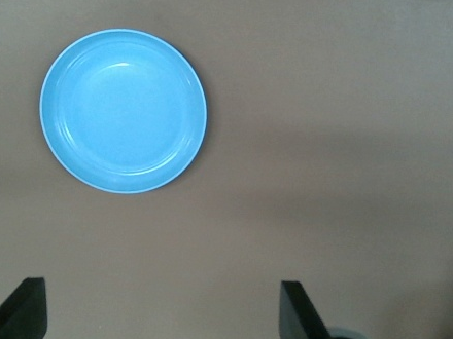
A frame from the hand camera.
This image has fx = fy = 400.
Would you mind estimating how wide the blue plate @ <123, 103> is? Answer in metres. Around 0.200 metres, I'd say.
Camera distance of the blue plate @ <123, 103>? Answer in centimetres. Maybe 48.9 centimetres.
